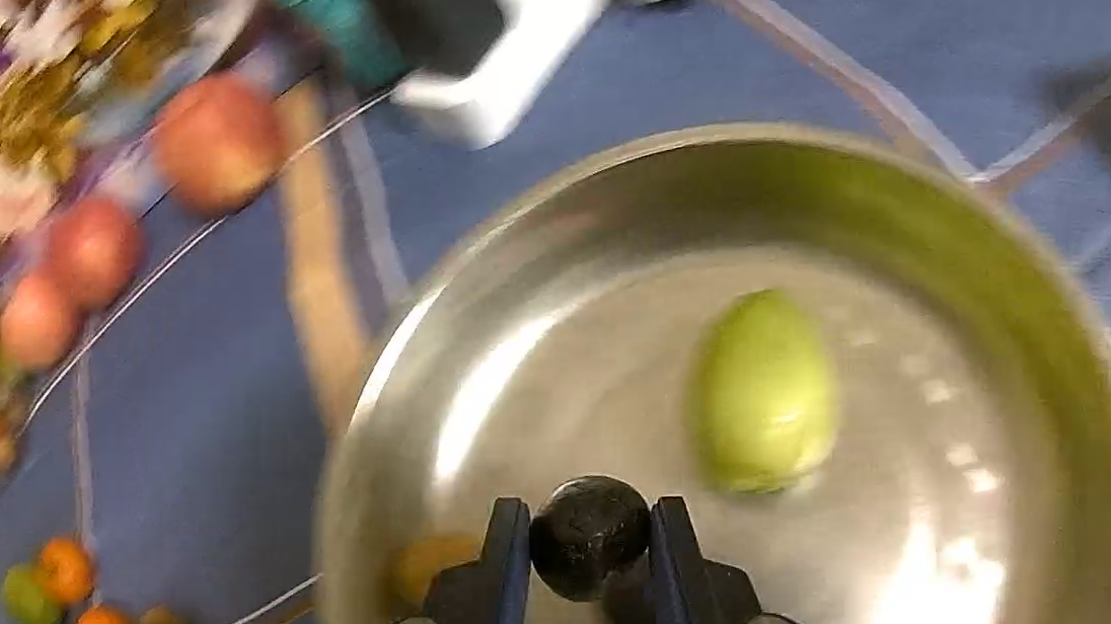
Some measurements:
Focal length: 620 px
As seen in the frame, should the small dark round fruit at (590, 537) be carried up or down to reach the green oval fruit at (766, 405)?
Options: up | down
up
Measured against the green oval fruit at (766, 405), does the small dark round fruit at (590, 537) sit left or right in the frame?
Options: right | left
left
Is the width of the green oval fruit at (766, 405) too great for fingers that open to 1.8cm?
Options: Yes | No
Yes
